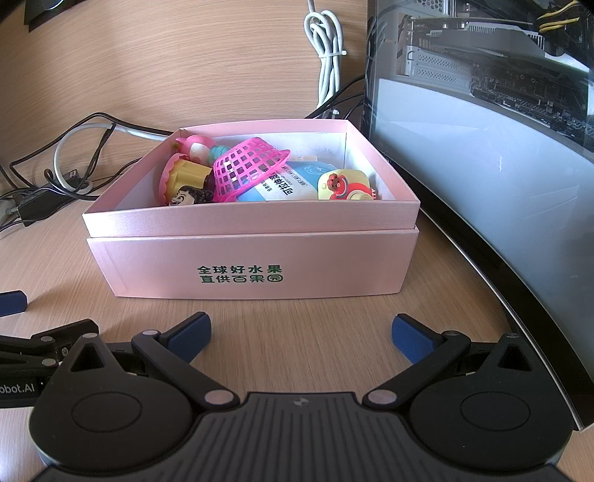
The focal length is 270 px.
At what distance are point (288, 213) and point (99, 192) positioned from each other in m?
0.332

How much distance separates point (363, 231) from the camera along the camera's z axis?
0.141 m

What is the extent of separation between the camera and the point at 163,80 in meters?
0.285

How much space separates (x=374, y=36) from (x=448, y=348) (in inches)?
12.27

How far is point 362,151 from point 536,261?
169mm

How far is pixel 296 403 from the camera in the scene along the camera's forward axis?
0.055 meters

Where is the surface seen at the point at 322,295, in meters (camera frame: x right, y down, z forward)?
(0.014, 0.027, 0.169)

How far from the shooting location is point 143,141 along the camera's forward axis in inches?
12.89

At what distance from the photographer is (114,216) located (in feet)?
0.415

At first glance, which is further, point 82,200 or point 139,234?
point 82,200

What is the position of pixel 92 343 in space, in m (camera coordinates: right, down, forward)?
(-0.065, 0.029, 0.066)

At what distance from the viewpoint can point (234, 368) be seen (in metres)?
0.133

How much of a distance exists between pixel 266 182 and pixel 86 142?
13.09 inches

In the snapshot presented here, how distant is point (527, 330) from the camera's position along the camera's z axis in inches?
4.58

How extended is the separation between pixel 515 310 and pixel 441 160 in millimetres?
128

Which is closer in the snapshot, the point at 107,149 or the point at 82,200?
the point at 82,200

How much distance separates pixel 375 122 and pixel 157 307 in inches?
11.50

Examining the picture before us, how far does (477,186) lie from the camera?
158mm

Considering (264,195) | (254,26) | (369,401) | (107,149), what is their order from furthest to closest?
(107,149), (254,26), (264,195), (369,401)

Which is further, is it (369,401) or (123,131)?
(123,131)

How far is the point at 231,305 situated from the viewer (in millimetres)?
167

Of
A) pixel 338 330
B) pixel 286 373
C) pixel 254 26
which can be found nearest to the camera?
pixel 286 373

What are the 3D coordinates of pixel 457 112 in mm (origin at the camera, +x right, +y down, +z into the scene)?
(116, -103, 160)
